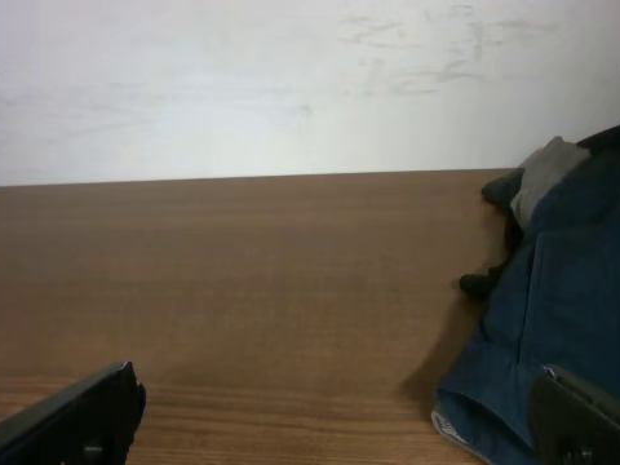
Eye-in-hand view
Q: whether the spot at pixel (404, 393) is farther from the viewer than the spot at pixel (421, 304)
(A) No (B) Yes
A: (A) No
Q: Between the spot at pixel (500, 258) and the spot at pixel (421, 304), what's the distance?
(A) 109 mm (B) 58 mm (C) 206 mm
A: (A) 109 mm
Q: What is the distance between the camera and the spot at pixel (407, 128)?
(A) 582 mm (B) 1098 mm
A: (A) 582 mm
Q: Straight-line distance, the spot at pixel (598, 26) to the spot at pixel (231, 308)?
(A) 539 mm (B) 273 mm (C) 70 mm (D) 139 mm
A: (A) 539 mm
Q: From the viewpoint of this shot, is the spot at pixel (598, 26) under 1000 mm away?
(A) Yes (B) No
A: (A) Yes
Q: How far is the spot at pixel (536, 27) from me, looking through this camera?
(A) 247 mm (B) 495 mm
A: (B) 495 mm
